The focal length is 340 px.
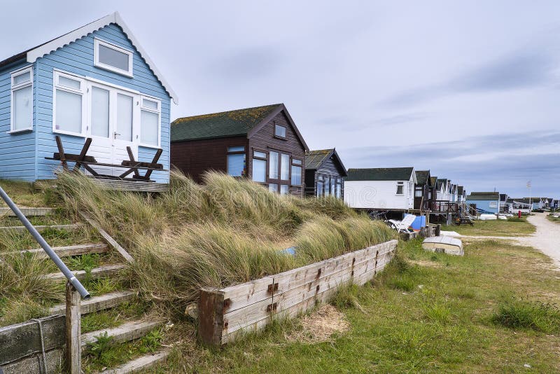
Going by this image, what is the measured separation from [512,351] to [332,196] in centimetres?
706

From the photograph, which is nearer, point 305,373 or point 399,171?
point 305,373

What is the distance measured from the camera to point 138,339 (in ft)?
10.6

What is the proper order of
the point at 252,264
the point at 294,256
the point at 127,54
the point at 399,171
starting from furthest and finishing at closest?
the point at 399,171, the point at 127,54, the point at 294,256, the point at 252,264

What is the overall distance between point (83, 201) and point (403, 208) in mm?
32052

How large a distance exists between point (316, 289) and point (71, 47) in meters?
8.81

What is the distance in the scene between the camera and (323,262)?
4.97m

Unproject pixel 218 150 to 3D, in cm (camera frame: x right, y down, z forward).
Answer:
(-323, -188, 1781)

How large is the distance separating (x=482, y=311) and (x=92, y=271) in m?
5.57

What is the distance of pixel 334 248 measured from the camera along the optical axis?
586 centimetres

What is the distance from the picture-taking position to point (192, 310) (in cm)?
345

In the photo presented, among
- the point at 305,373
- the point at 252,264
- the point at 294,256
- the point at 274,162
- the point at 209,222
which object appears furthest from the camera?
the point at 274,162

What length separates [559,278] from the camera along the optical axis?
8.20m

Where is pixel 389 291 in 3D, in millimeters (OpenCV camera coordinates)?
(1980, 1891, 6180)

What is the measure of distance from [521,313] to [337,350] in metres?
2.91

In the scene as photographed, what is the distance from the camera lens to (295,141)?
20.8 metres

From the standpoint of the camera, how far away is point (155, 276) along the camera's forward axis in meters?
3.90

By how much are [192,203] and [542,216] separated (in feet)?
281

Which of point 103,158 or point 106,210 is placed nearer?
point 106,210

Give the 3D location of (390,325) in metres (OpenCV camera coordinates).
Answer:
(1.45, 1.81, 4.48)

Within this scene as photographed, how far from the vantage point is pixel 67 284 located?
7.81ft

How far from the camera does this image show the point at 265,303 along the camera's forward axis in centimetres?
379

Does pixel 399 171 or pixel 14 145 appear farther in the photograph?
pixel 399 171
